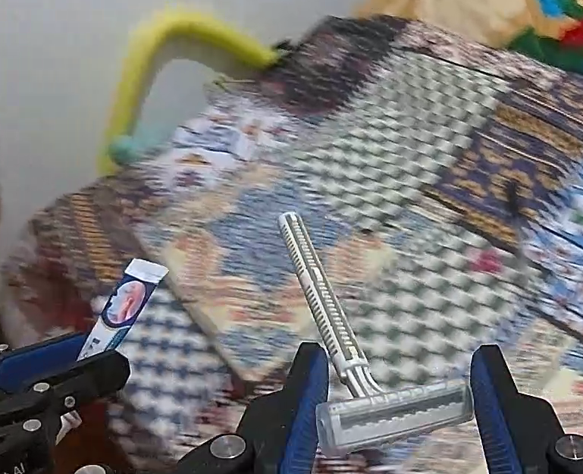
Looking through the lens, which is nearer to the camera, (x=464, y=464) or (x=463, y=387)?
(x=463, y=387)

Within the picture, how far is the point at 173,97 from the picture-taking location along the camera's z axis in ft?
4.147

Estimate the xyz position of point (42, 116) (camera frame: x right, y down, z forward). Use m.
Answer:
(-0.653, -0.300, 1.054)

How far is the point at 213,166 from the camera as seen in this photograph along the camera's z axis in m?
0.571

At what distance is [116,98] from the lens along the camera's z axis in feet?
3.796

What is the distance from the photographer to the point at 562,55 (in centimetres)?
54.6

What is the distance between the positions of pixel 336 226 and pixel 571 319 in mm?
240

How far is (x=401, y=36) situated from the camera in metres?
0.640

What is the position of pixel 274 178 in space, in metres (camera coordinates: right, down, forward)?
(-0.020, -0.062, 0.502)

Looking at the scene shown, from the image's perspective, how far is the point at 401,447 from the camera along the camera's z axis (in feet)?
0.937

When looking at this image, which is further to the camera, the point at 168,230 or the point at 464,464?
the point at 168,230

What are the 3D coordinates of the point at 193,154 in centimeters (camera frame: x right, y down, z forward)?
(-12.8, -10.4, 58.6)

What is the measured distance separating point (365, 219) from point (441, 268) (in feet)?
0.336

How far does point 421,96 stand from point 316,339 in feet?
1.135

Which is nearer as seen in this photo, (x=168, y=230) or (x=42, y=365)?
(x=42, y=365)

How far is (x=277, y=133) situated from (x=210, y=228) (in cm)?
19.5

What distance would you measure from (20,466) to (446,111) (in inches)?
20.78

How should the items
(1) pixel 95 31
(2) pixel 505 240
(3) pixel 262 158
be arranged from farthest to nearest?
(1) pixel 95 31, (3) pixel 262 158, (2) pixel 505 240

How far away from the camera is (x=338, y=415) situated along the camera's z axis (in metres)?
0.119

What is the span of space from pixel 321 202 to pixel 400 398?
15.19 inches

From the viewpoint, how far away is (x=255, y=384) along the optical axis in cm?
35.3

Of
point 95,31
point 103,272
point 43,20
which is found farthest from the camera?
point 95,31

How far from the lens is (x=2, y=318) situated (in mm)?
956
